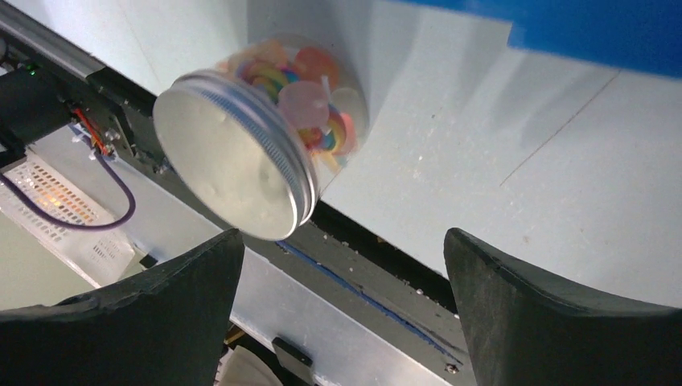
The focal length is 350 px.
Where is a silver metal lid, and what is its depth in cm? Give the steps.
Pixel: (237, 157)
Edges: (176, 81), (298, 224)
Size in the image = √((298 - 176)² + (224 - 81)²) = 188 px
Actual size ≈ 7.4 cm
Depth = focal length × actual size / size in the image = 350 × 7.4 / 188 = 13.8 cm
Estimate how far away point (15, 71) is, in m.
0.33
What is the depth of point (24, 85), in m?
0.33
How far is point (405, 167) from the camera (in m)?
0.19
